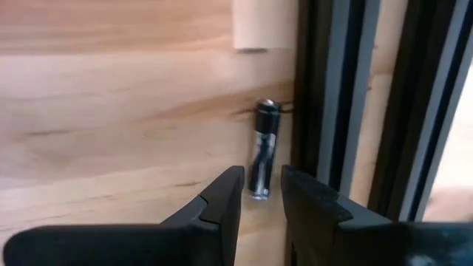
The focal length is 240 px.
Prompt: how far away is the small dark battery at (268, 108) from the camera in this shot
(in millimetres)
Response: 100 mm.

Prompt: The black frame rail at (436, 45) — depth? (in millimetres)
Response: 105 mm.

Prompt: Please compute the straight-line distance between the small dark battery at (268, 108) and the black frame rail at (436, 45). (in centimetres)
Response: 8.0 cm.

